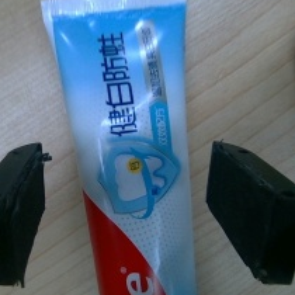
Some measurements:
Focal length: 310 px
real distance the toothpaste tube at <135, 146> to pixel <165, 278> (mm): 50
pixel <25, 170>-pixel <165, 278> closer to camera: pixel <25, 170>
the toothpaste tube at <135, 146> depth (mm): 114
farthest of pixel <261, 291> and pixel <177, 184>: pixel <261, 291>
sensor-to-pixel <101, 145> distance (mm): 113
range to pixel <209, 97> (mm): 139
